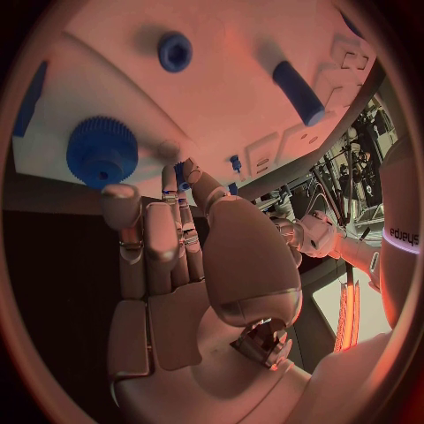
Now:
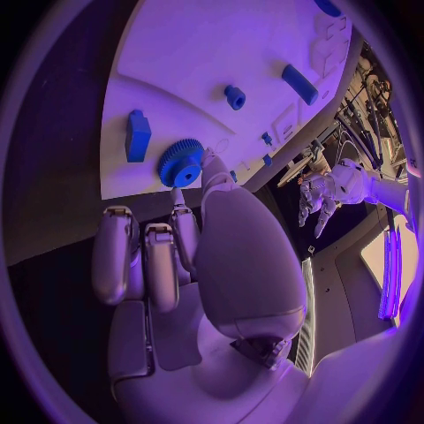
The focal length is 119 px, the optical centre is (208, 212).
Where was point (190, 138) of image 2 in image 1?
[112, 118]
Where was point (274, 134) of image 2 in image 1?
[246, 162]
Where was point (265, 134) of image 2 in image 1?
[235, 157]
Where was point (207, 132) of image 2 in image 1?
[141, 116]
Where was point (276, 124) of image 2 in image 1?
[250, 150]
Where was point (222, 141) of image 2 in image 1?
[168, 142]
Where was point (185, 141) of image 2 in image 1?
[104, 121]
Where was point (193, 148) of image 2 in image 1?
[115, 135]
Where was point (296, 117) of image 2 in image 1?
[275, 153]
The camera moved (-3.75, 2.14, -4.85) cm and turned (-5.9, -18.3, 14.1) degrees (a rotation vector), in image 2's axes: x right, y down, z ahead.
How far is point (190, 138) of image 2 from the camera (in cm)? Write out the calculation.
In image 1: (112, 118)
Lens distortion: too large to triangulate
Depth ≈ 12.3 cm
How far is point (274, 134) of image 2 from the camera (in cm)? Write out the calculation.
In image 1: (246, 162)
Lens distortion: too large to triangulate
Depth ≈ 20.7 cm
